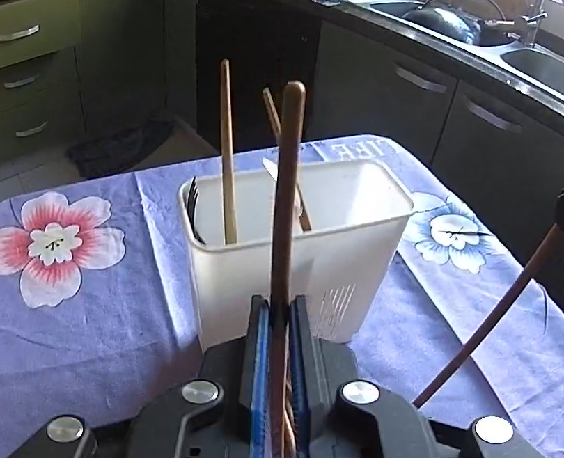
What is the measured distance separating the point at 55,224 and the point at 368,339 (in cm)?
35.4

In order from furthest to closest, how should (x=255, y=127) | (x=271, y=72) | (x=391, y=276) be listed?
(x=255, y=127) → (x=271, y=72) → (x=391, y=276)

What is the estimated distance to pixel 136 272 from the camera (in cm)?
40.3

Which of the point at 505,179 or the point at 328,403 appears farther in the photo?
the point at 505,179

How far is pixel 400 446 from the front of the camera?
0.067m

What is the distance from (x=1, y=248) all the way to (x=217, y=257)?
32.3cm

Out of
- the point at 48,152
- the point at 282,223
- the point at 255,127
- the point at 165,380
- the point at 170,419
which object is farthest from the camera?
the point at 48,152

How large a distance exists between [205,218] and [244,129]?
49.00 inches

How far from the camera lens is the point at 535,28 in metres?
0.915

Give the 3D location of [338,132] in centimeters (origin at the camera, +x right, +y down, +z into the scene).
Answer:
(15.2, -25.6, 111.6)

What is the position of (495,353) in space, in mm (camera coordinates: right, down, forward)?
(208, 124, 370)

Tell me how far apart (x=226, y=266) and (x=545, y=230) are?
759 mm

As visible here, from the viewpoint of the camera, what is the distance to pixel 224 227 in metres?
0.271

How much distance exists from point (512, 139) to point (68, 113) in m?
1.596

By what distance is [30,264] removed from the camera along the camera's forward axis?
0.390 meters

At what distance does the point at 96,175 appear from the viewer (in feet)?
5.337

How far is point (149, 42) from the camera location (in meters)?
1.603

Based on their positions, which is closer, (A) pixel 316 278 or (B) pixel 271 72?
(A) pixel 316 278

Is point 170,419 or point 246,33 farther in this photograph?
point 246,33

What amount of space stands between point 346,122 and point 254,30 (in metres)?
0.421

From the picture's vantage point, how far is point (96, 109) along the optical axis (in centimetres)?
164.9

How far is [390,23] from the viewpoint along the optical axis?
2.903 feet

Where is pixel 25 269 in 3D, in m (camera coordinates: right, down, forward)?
(-0.264, 0.045, 0.385)
